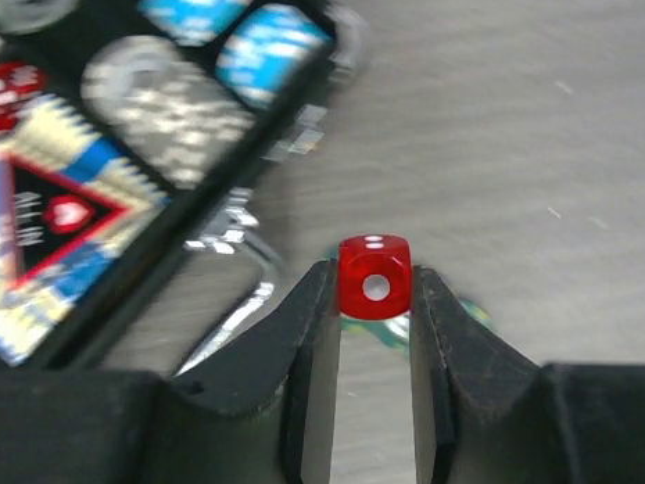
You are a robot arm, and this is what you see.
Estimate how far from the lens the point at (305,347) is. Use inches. 3.8 in.
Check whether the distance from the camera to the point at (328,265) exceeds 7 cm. Yes.
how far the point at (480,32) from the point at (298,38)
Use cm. 9.2 cm.
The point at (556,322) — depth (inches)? 10.4 in.
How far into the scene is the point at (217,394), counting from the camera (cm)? 7.5 cm.
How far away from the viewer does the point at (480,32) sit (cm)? 26.5 cm.
